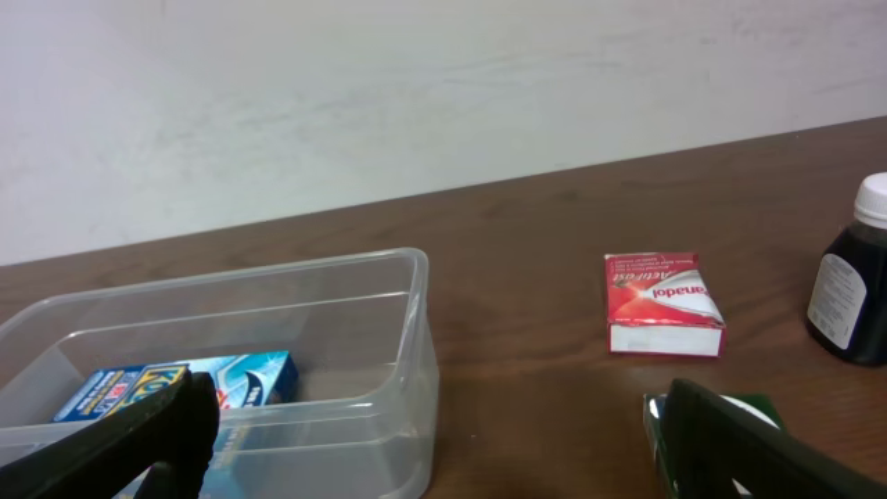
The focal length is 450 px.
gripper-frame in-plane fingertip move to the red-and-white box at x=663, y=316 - Right: 5.7 inches, then down: 3.6 inches
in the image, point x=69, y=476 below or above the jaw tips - Below
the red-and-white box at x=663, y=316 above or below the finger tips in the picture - Above
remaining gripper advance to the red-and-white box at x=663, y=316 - 7.0 inches
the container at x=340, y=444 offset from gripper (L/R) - Left: 1.8 inches
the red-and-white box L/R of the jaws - Right
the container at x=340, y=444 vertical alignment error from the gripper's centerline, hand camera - Down: 3.9 inches
